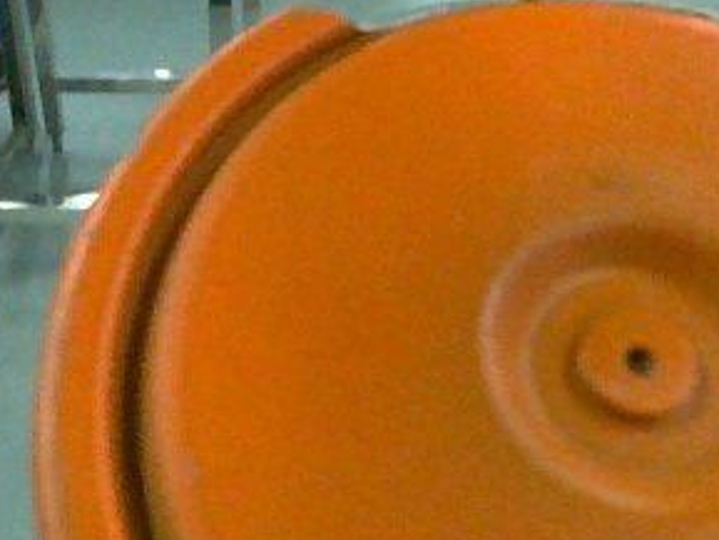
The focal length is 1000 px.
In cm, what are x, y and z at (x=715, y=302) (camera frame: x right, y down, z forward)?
(2.7, 0.2, 7.7)

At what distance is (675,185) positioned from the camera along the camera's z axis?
0.079 meters

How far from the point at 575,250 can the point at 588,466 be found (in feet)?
0.054

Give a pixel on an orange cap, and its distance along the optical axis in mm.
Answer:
(590, 421), 73 mm

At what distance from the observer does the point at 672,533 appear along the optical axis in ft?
0.227

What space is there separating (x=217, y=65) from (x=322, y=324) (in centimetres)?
2.5

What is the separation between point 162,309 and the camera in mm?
75

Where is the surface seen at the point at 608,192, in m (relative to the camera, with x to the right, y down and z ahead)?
(0.019, -0.006, 0.079)

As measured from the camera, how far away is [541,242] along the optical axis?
3.08 inches

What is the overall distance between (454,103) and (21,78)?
2263 mm

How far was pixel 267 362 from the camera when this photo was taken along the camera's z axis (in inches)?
2.92

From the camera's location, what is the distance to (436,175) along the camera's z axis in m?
0.080

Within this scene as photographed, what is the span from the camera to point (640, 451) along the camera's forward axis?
71 mm

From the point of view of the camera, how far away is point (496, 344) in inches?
2.98

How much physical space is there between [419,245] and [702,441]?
25 mm
